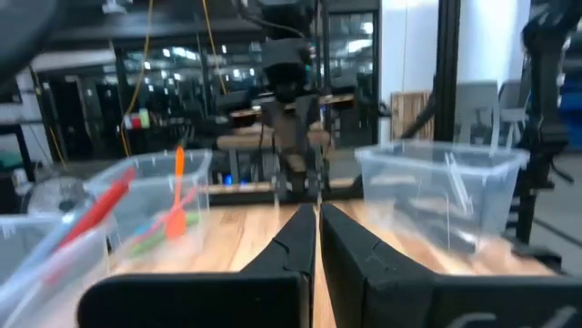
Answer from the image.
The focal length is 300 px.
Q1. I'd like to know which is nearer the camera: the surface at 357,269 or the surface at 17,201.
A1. The surface at 357,269

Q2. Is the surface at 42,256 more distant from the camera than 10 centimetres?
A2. Yes

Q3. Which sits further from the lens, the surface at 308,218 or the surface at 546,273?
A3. The surface at 546,273

